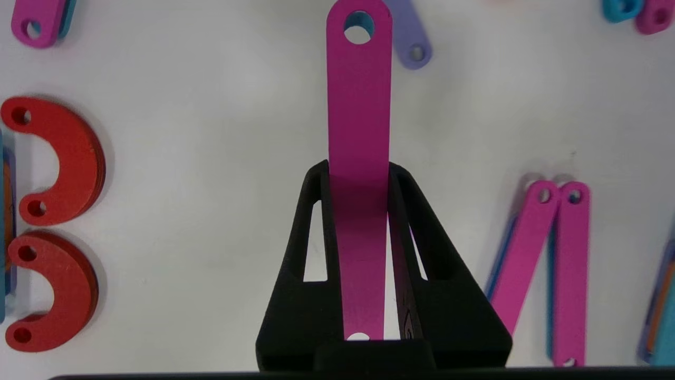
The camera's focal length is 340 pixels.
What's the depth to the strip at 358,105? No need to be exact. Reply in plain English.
The distance between the lens and the strip at 358,105 is 11 cm.
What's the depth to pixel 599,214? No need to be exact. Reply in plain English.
The distance between the lens and pixel 599,214 is 22 cm.
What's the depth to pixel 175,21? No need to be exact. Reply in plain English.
The distance between the lens and pixel 175,21 is 19 cm.
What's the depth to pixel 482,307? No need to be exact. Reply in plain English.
The distance between the lens and pixel 482,307 is 7 cm.
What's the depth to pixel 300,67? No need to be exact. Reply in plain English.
The distance between the lens and pixel 300,67 is 20 cm.
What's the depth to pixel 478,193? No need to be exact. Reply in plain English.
The distance between the lens and pixel 478,193 is 21 cm.
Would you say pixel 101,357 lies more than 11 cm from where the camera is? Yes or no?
Yes
